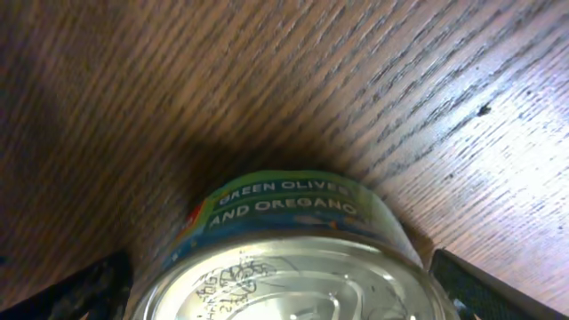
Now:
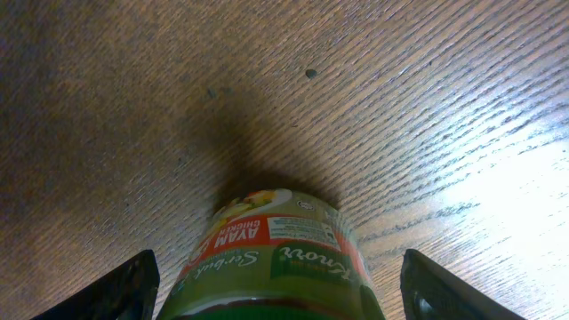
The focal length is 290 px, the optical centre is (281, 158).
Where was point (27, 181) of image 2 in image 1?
out of view
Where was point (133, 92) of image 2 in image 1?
out of view
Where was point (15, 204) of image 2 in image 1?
out of view
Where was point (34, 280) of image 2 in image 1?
out of view
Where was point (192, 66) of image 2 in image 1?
out of view
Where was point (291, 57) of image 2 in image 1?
out of view
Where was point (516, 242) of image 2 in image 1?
out of view
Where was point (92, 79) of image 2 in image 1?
out of view
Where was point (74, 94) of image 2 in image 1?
out of view
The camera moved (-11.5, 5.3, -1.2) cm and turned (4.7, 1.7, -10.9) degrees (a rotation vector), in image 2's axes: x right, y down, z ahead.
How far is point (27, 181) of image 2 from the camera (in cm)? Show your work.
Match in image 1: out of view, so can't triangulate
Depth by eye ≈ 12.2 cm
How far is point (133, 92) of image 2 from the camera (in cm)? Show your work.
Match in image 1: out of view, so can't triangulate
Depth by eye ≈ 10.8 cm
